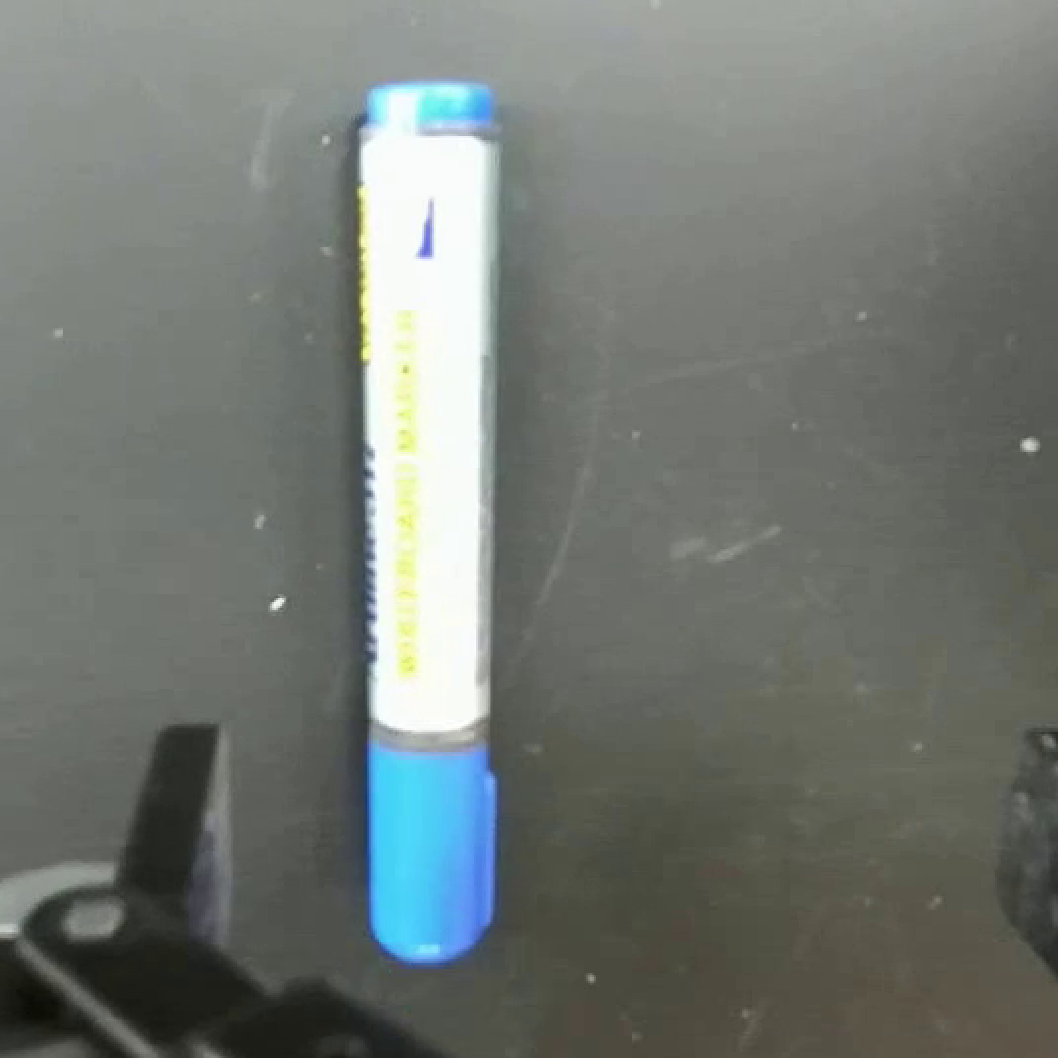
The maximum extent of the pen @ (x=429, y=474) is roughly 5.1 inches.
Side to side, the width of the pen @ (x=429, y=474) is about 0.7 inches.
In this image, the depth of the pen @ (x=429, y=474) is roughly 8.0 inches.
